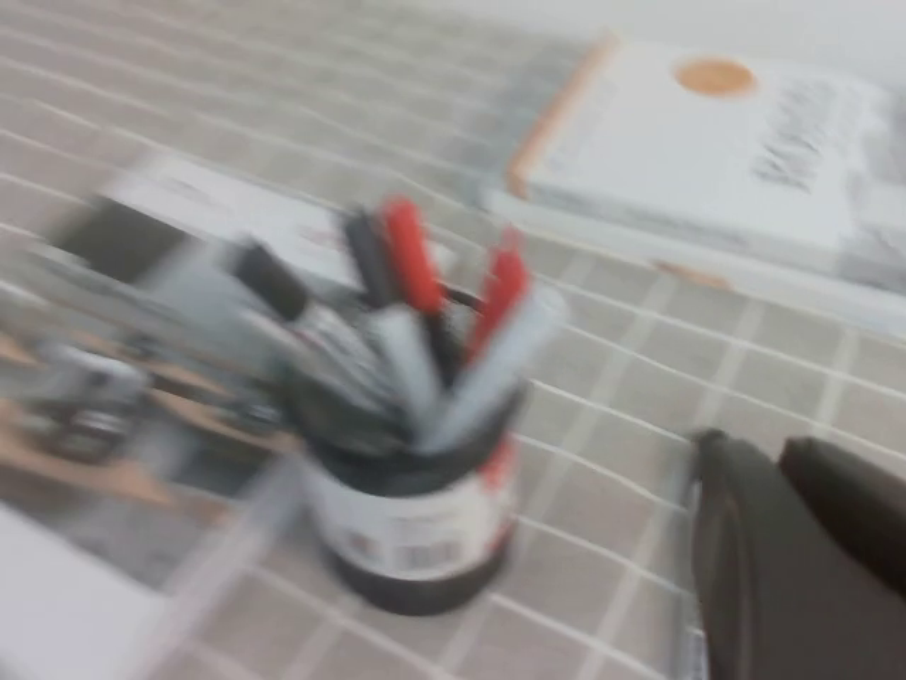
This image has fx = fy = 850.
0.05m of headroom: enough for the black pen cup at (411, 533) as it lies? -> no
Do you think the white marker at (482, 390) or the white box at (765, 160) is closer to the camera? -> the white marker
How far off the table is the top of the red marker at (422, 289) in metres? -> about 0.132m
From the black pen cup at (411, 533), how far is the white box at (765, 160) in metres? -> about 0.317m
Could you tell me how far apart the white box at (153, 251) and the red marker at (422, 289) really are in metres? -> about 0.221m
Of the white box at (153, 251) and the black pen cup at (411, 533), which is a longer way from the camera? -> the white box
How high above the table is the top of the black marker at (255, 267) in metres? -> about 0.133m
